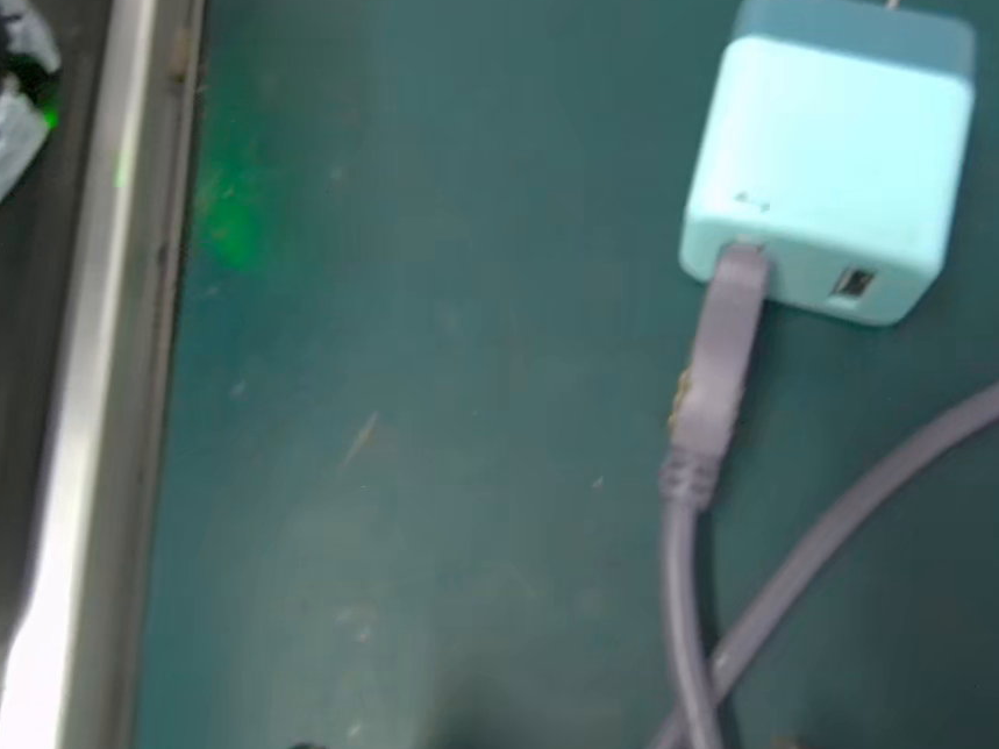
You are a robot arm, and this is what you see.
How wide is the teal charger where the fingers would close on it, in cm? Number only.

3.9

